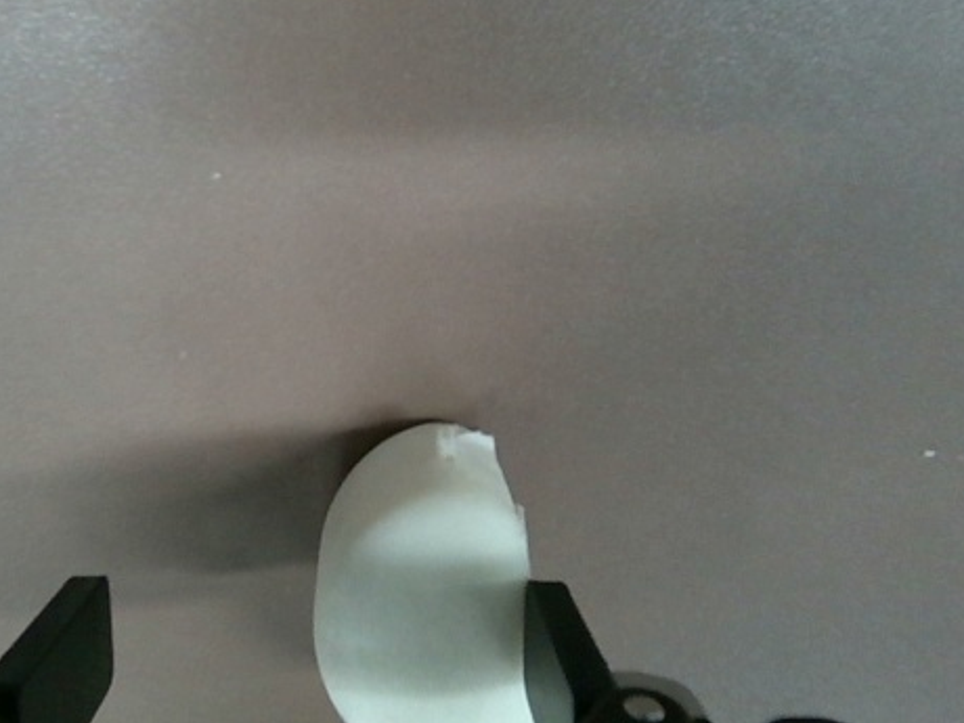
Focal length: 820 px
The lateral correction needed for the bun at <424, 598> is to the right.
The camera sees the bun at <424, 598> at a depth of 6 inches.
